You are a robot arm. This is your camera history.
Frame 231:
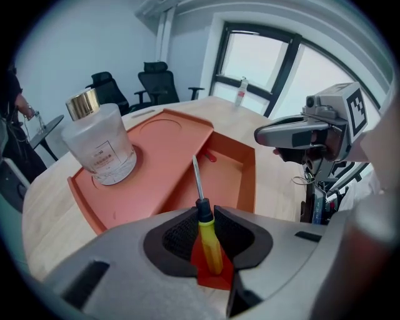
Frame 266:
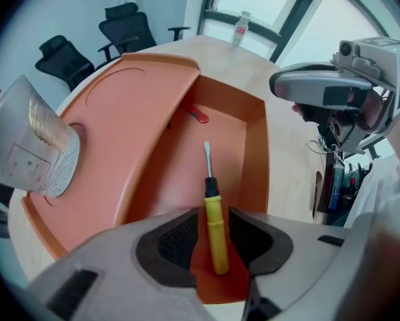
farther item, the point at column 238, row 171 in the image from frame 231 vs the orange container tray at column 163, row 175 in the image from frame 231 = the point at column 238, row 171 in the image from frame 231
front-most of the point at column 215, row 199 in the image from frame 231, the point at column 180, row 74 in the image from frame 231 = the point at column 215, row 199 in the image from frame 231
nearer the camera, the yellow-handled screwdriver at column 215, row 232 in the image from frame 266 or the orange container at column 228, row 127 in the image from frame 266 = the yellow-handled screwdriver
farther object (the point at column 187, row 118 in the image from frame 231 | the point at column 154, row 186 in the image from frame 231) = the point at column 187, row 118 in the image from frame 231
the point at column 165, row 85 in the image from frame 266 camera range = 97 mm
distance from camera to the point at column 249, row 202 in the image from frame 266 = 106 mm
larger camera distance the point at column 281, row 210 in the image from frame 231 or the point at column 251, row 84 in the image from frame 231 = the point at column 251, row 84 in the image from frame 231
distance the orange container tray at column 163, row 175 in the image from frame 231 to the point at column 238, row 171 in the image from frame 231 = 170 mm
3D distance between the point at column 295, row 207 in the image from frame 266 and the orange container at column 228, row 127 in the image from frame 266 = 190 mm
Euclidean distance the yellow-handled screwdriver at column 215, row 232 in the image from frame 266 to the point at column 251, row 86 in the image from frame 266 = 345 mm
